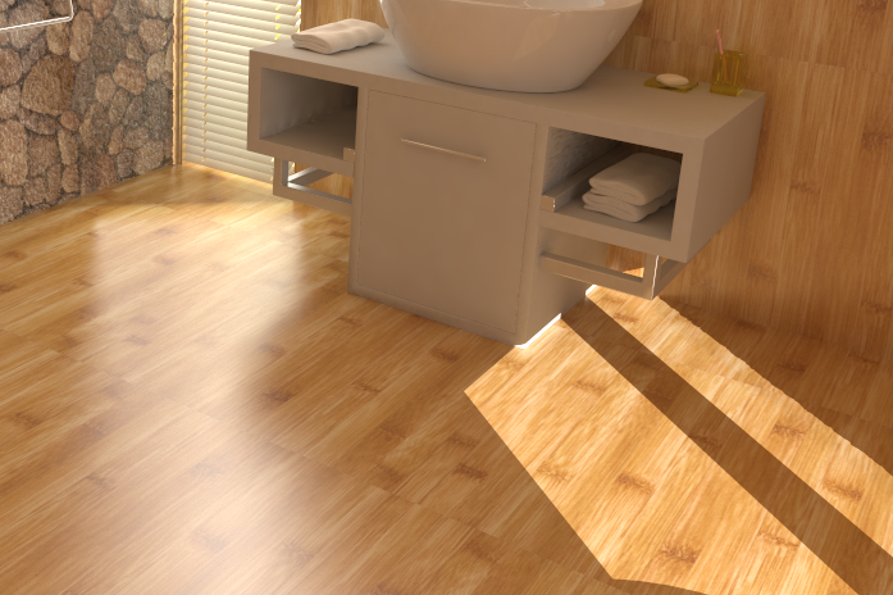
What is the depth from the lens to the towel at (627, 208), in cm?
254.4
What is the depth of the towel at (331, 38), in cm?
294.5
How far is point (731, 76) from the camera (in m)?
2.59
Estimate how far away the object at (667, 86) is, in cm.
267.2
